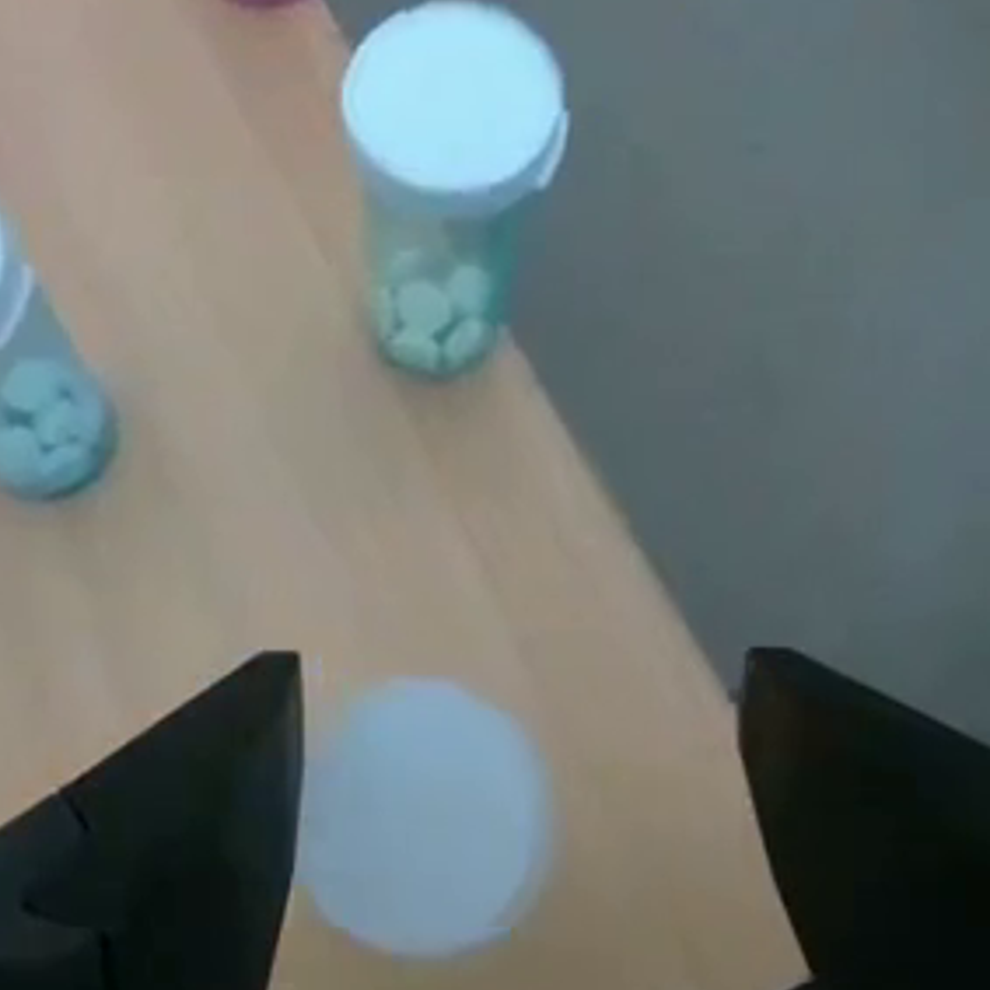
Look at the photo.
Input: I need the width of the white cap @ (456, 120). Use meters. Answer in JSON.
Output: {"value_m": 0.026}
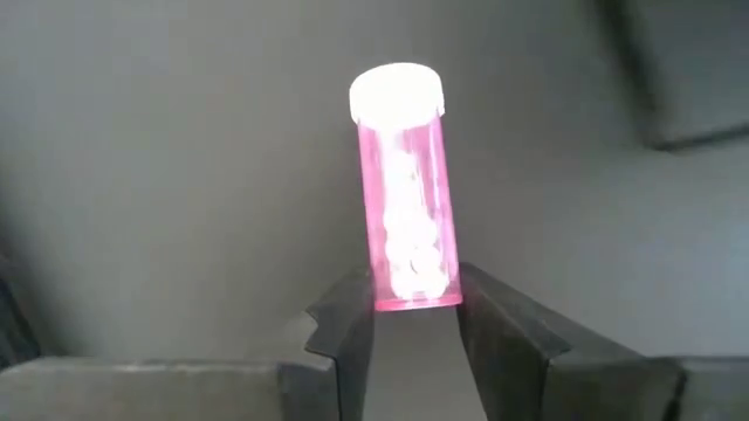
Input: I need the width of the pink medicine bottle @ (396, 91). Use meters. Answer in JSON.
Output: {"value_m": 0.023}
